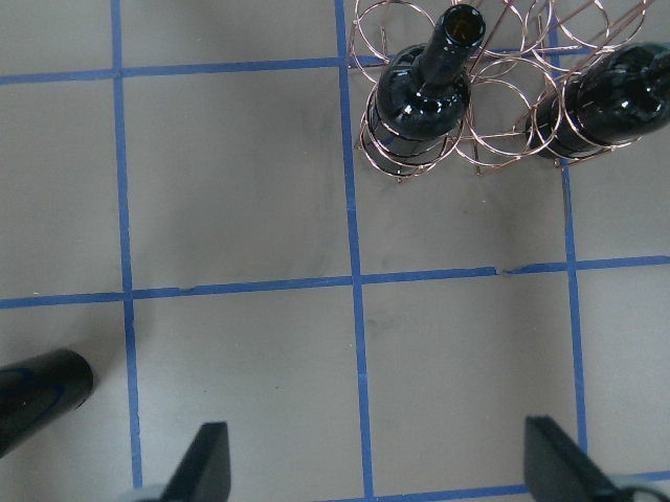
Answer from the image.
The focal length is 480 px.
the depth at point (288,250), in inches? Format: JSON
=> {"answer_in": 20.5}
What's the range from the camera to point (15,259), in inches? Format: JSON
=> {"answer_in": 20.1}
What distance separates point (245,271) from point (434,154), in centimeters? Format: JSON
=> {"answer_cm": 23.5}
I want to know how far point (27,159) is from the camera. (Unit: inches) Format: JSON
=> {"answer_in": 20.2}
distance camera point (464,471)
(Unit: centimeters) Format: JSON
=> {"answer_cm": 52.4}
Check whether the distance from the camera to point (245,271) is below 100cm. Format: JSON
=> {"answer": true}
